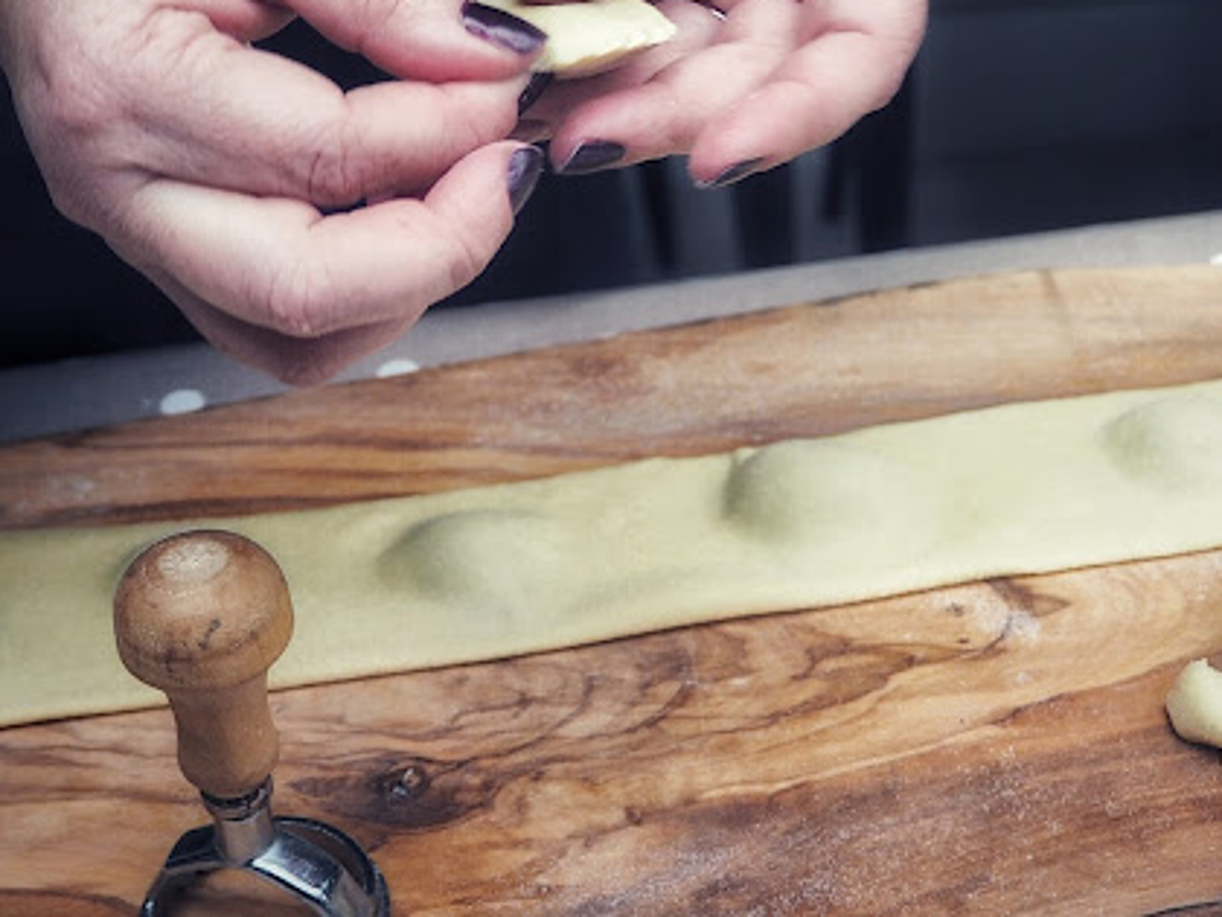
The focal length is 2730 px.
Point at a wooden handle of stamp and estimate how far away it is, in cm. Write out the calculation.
Location: (208, 650)
Endpoints: (187, 534), (234, 799)
Size in pixels = sqrt((234 - 187)^2 + (799 - 534)^2) = 269 px
Physical size: about 5.8 cm
Depth = focal length * physical size / size in pixels = 2730 * 5.8 / 269 = 58.9 cm
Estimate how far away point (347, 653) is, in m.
0.724
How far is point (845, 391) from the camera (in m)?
0.818
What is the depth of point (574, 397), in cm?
81.6
